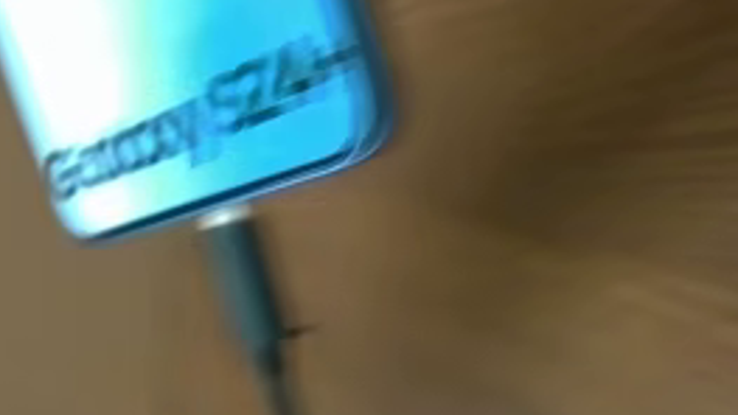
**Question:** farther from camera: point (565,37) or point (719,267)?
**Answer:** Point (565,37), it's more distant.

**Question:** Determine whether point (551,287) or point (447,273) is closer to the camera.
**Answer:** The nearer one is point (551,287).

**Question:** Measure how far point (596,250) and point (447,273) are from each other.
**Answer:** Roughly 10.9 cm.

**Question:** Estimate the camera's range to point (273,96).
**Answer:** Somewhere near 12.4 cm.

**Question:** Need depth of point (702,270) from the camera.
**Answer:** About 34.1 cm from the camera.

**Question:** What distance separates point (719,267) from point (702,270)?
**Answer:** Estimated: 0.7 cm.

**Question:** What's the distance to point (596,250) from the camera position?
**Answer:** Somewhere near 39.1 cm.

